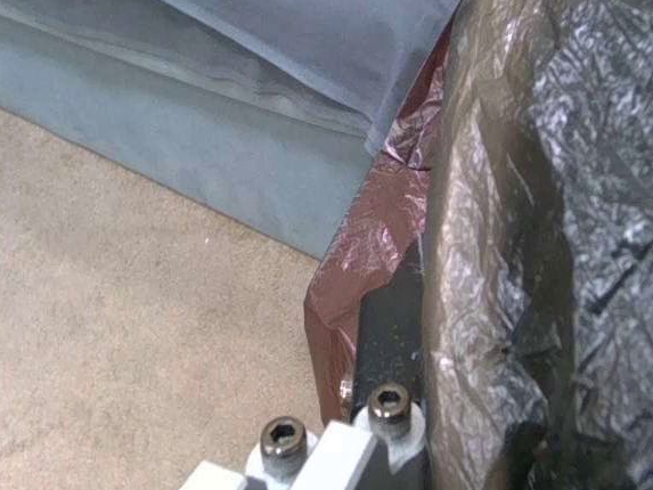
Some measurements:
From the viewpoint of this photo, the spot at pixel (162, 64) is 64.4 centimetres away.
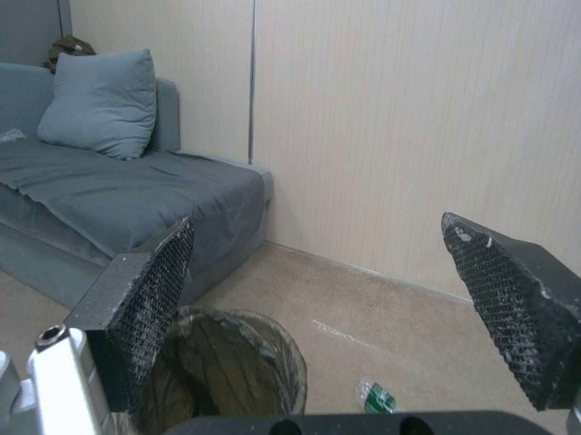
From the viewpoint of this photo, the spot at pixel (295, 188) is 138.3 centimetres away.
